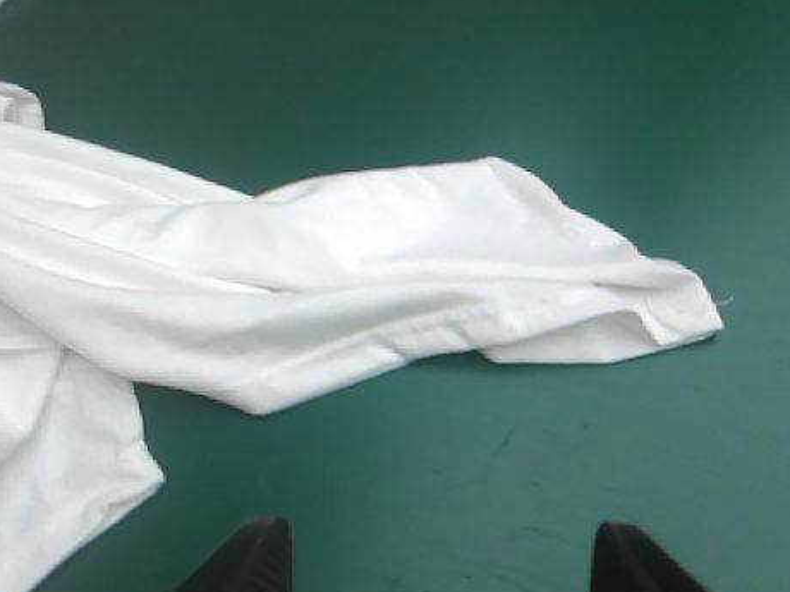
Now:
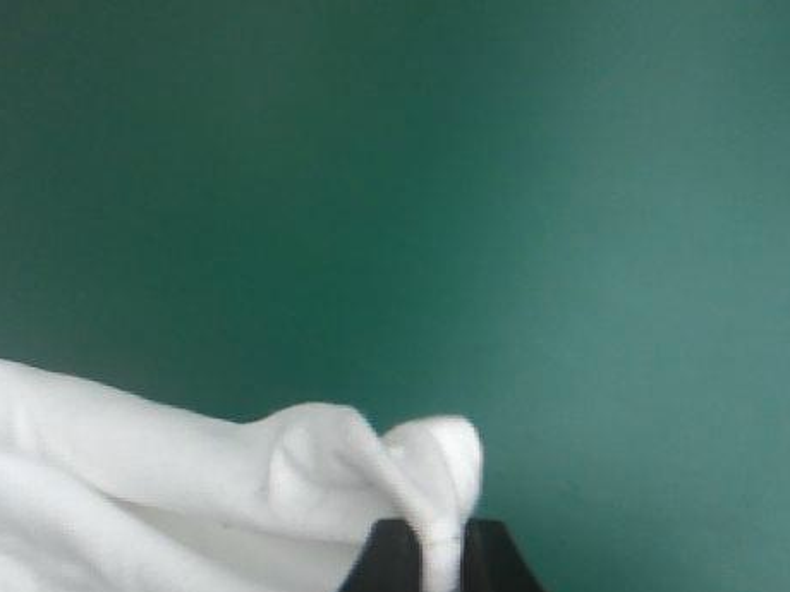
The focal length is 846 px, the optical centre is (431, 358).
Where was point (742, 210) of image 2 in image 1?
[622, 159]
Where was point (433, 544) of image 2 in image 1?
moved
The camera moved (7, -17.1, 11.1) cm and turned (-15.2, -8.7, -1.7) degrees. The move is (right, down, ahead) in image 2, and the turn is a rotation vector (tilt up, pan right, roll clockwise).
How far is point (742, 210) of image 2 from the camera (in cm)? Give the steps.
In image 1: (622, 159)
Lens distortion: small
Without the rotation = (622, 159) rotated by (15.2, 8.7, 1.7) degrees = (804, -110)
Parallax in y = -110 - 210 = -320 px
Pixels from centre = -110 - 358 = -468 px
Depth = (focal length × move down - pixels from centre × move ahead) / parallax = (846 × (-17.1) - (-468) × 11.1) / (-320) = (-14466.6 - (-5194.8)) / (-320) = -9271.8 / (-320) = 29.0 cm
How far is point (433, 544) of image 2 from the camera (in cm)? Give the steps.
In image 1: it moved, so can't triangulate
Depth ≈ 11.1 cm
